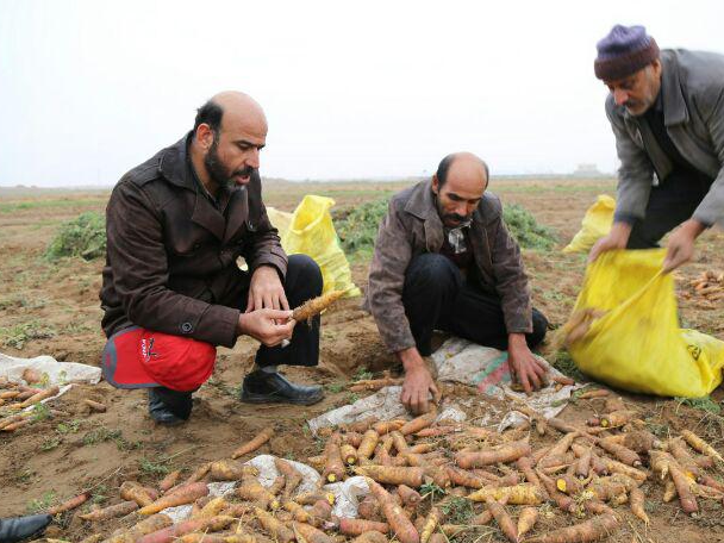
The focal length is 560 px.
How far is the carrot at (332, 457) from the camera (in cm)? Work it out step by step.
Edges: (334, 432), (334, 481)
Physical span ≈ 21.3 cm
Apparent span = 481 − 432 = 49 px
Distance from the camera = focal length × physical span ÷ apparent span = 560 × 21.3 ÷ 49 = 243.4 cm
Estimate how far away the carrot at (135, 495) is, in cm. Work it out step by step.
Edges: (119, 487), (153, 501)
Physical span ≈ 15.1 cm
Apparent span = √((153 − 119)² + (501 − 487)²) = 37 px
Distance from the camera = focal length × physical span ÷ apparent span = 560 × 15.1 ÷ 37 = 228.5 cm
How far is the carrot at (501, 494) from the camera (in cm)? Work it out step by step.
Edges: (466, 496), (546, 498)
Physical span ≈ 31.4 cm
Apparent span = √((546 − 466)² + (498 − 496)²) = 80 px
Distance from the camera = focal length × physical span ÷ apparent span = 560 × 31.4 ÷ 80 = 219.8 cm
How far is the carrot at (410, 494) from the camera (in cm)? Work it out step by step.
Edges: (396, 489), (421, 501)
Physical span ≈ 10.9 cm
Apparent span = √((421 − 396)² + (501 − 489)²) = 28 px
Distance from the camera = focal length × physical span ÷ apparent span = 560 × 10.9 ÷ 28 = 218.0 cm
